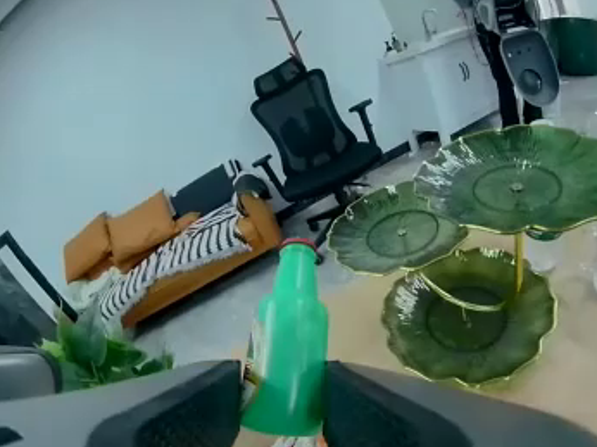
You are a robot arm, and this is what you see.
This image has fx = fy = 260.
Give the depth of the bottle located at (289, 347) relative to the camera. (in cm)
I'd estimate 10.0 cm.
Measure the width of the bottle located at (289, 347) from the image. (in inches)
1.2 in, roughly.
